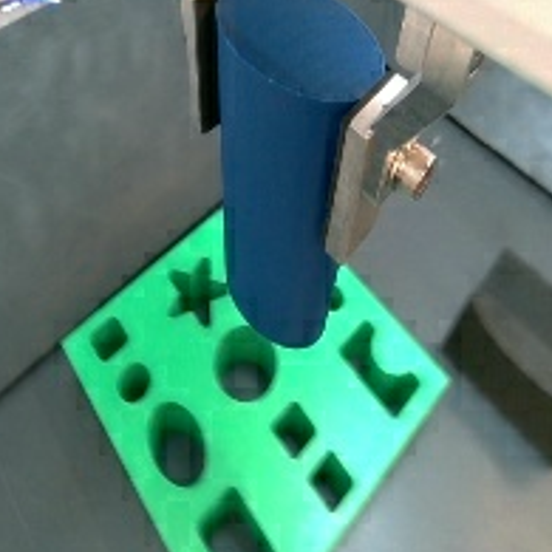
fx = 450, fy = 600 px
Query: Tell me the distance from the viewpoint to the spot at (281, 301). Answer in a sentence.
Result: The spot at (281, 301) sits 7.1 in from the camera.
Query: I'm trying to figure out if the spot at (77, 533) or the spot at (284, 77) is closer to the camera. Which? Answer in a sentence.
Result: Of the spot at (77, 533) and the spot at (284, 77), the one in front from the camera's view is the spot at (284, 77).
Query: What's the distance to the spot at (52, 406) from the camera position? Answer in a sentence.
Result: The camera sees the spot at (52, 406) at a depth of 15.4 in.
Query: closest to cam between the spot at (256, 7) and the spot at (474, 485)? Answer in a sentence.
Result: In the comparison between the spot at (256, 7) and the spot at (474, 485), the closer to the camera is the spot at (256, 7).
